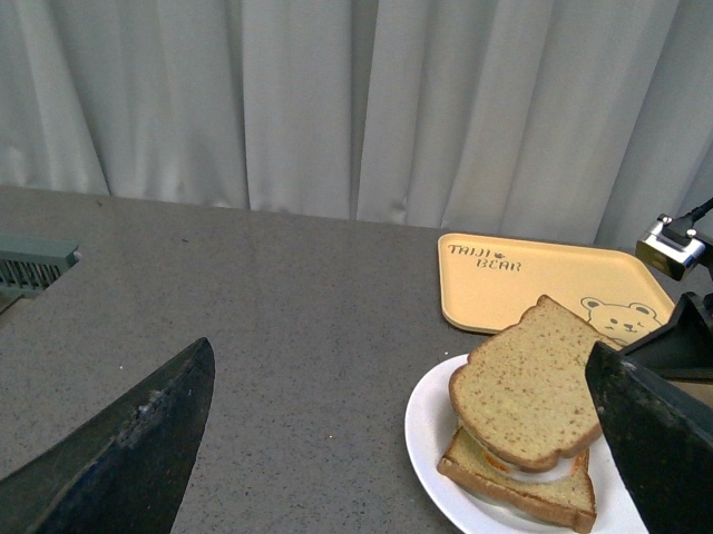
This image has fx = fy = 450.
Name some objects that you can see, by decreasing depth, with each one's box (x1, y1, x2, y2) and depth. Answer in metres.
- gray curtain: [0, 0, 713, 247], 0.634 m
- yellow cutting board: [438, 234, 674, 345], 0.618 m

